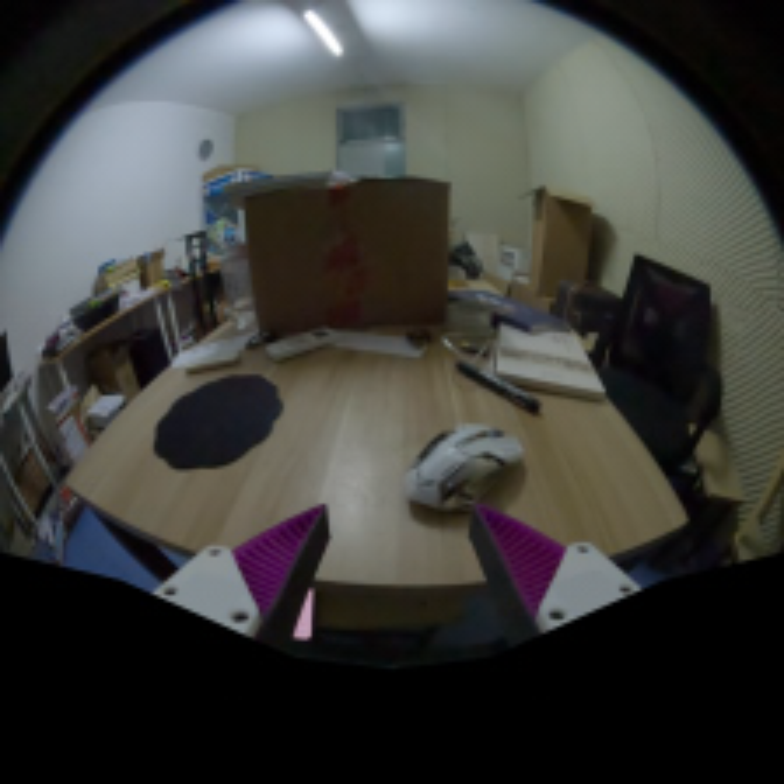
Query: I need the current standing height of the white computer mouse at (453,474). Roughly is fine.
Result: about 4 centimeters
